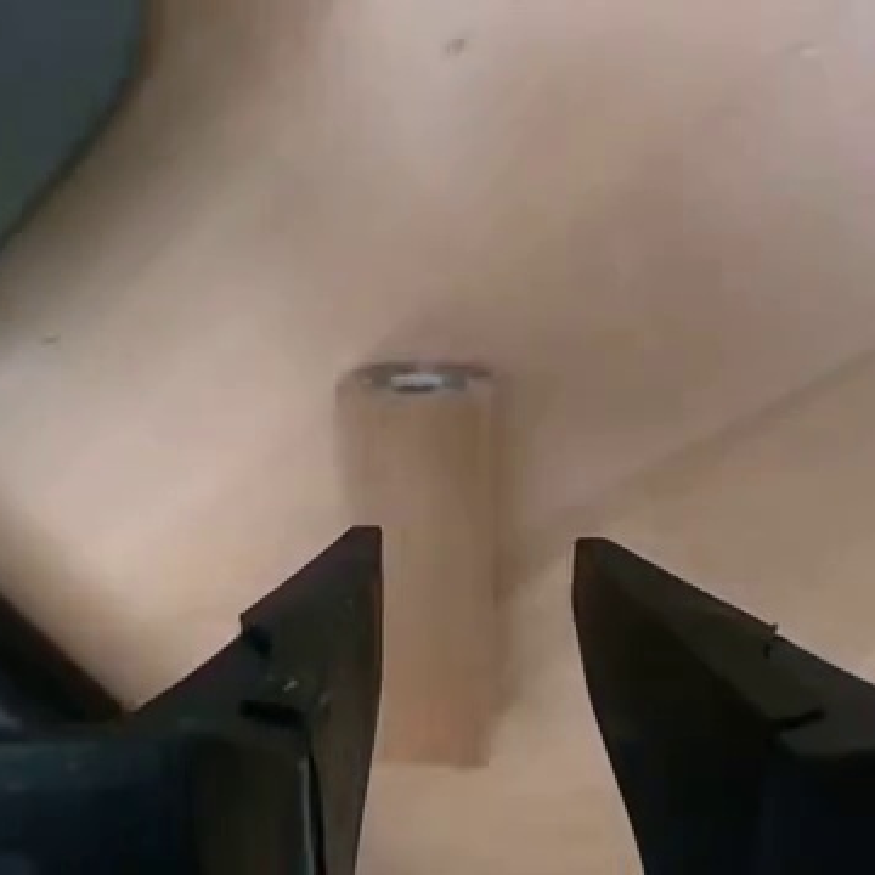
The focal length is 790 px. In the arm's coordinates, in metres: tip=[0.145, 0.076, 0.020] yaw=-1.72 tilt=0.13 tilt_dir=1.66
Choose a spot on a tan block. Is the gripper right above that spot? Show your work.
Tan block: at (424, 572)
Spot straight below the gripper: (497, 505)
Offset right in the picture ≈ -0.012 m
Offset up in the picture ≈ -0.013 m
Picture right, in the arm's axes = (cos(yaw), sin(yaw)) = (cos(-1.72), sin(-1.72)) = (-0.149, -0.989)
Picture up, in the arm's axes = (-sin(yaw), cos(yaw)) = (0.989, -0.149)
Move = offset right · picture right + offset up · picture up = -0.012 · (-0.149, -0.989) + (-0.013) · (0.989, -0.149) = (-0.011, 0.014) m
New position = tip + move = (0.145, 0.076) + (-0.011, 0.014) = (0.134, 0.090) m
Length of the move = √((-0.011)² + 0.014²) = 0.018 m
Lined up (within 0.02 m)? 0.018 < 0.02, so yes
